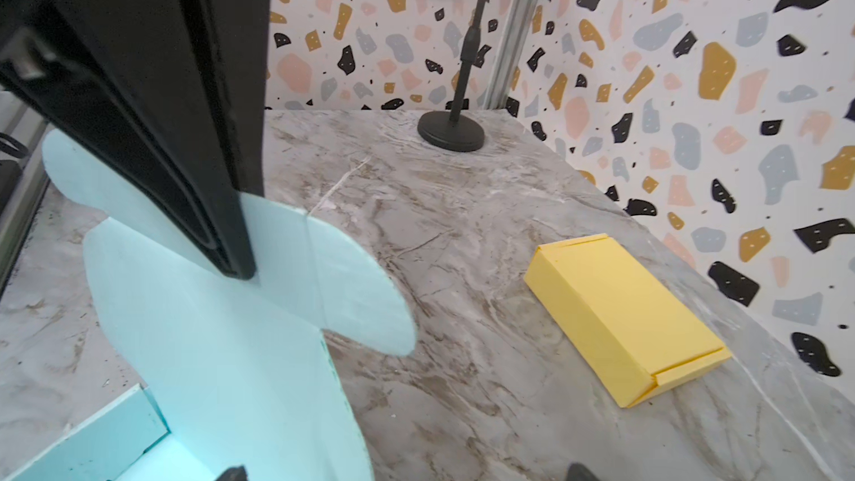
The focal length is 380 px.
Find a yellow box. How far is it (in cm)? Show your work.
Location: (642, 339)
Edge pixels: (569, 240), (678, 384)
Size in the image = √((678 − 569)² + (384 − 240)²) = 181 px
Physical size ≈ 15.6 cm
Distance from the camera = focal length × physical size ÷ size in the image = 380 × 15.6 ÷ 181 = 32.8 cm
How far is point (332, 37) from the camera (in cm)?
63.8
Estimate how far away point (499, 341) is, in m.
0.348
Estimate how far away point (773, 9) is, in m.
0.409
